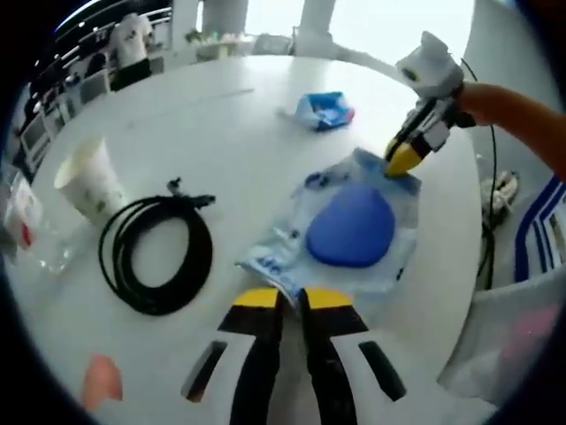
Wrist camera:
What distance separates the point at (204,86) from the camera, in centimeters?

Approximately 38.1 centimeters

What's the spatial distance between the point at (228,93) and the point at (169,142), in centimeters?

Approximately 21.1 centimeters

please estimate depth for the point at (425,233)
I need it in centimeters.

Approximately 18.6 centimeters

